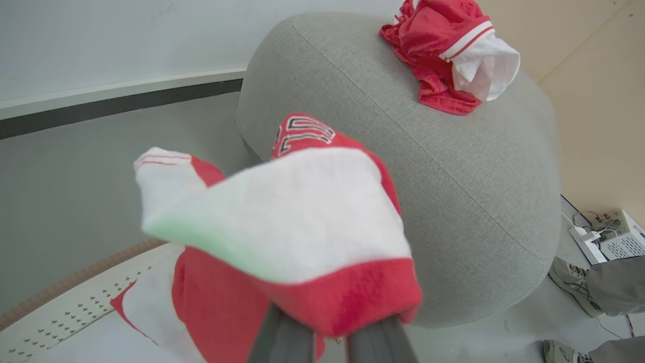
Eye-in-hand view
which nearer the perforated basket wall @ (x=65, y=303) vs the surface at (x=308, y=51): the perforated basket wall @ (x=65, y=303)
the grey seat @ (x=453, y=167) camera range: 31cm
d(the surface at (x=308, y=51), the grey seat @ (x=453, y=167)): 25cm
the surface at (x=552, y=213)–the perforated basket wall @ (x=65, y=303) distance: 59cm
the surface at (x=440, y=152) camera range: 31cm
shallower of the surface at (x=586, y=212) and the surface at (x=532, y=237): the surface at (x=532, y=237)
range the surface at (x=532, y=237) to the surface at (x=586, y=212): 150cm
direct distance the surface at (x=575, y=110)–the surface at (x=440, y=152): 134cm
